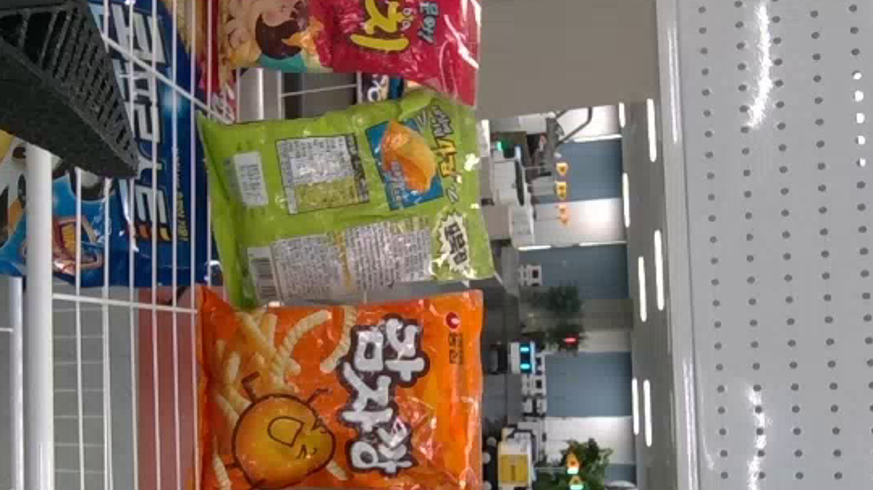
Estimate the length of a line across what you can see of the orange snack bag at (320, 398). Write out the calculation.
Physical size ≈ 21.5 cm
Edge pixels: (199, 398), (480, 398)
Apparent size = 480 − 199 = 281 px
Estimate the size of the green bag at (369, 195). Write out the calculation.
Physical size ≈ 21.8 cm
Edge pixels: (212, 216), (477, 182)
Apparent size = √((477 − 212)² + (216 − 182)²) = 267 px
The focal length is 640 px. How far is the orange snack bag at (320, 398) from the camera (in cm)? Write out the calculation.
Depth = focal length × physical size ÷ apparent size = 640 × 21.5 ÷ 281 = 49.0 cm
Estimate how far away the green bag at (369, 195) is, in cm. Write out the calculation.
Depth = focal length × physical size ÷ apparent size = 640 × 21.8 ÷ 267 = 52.3 cm
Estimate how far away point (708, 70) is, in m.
0.475
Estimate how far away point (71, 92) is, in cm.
12.6
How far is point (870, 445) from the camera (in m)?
0.436
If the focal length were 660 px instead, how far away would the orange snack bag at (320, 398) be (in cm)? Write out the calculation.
Depth = focal length × physical size ÷ apparent size = 660 × 21.5 ÷ 281 = 50.5 cm
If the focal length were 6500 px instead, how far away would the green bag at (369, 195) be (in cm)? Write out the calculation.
Depth = focal length × physical size ÷ apparent size = 6500 × 21.8 ÷ 267 = 530.7 cm
